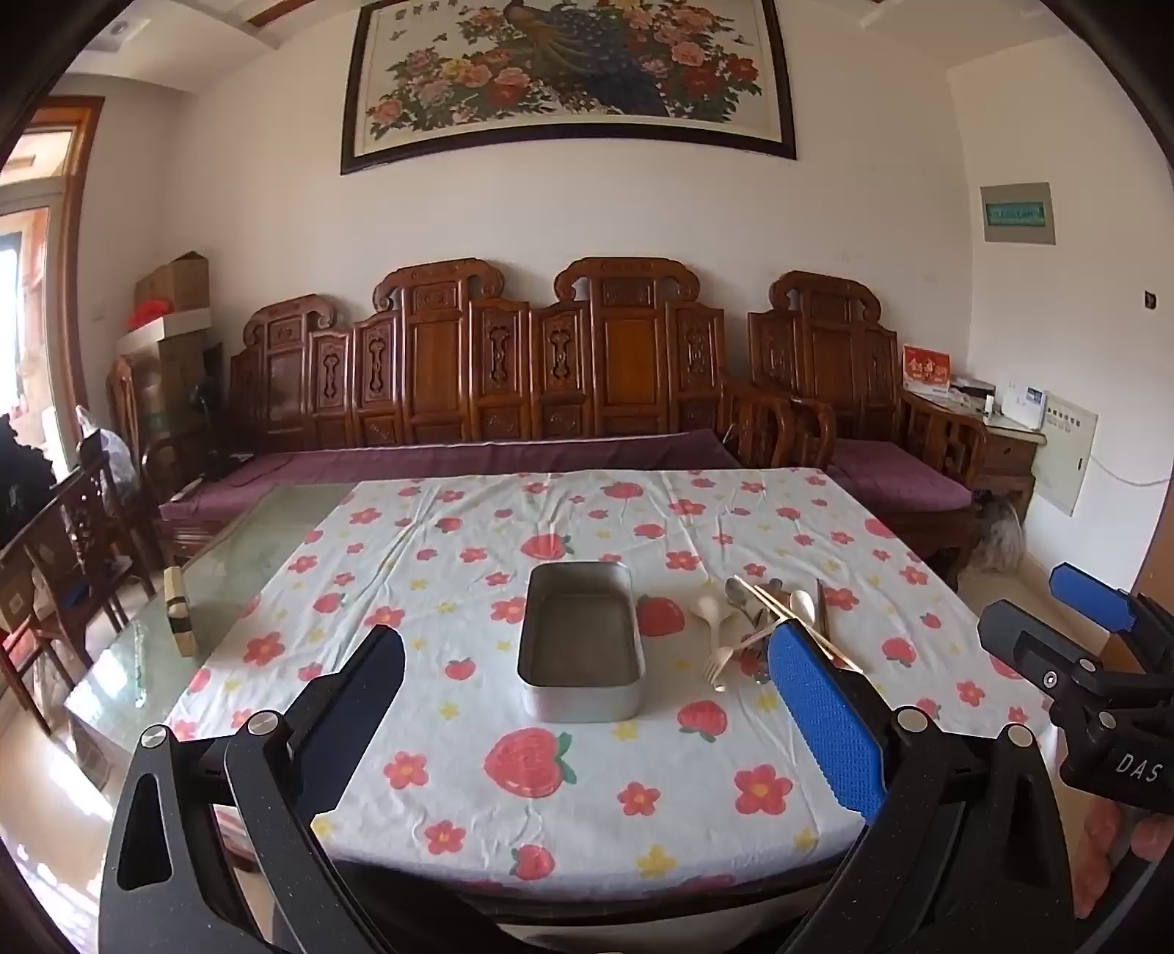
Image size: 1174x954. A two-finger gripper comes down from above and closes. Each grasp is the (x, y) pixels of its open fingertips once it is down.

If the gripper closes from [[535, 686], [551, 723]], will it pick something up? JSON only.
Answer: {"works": false, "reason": "off_balance"}

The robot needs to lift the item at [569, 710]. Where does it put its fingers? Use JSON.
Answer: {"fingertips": [[615, 722], [649, 664]]}

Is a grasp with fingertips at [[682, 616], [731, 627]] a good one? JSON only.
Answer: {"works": true}

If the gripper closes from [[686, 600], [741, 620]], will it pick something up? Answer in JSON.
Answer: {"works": true}

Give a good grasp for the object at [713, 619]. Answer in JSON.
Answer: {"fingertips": [[687, 619], [732, 625]]}

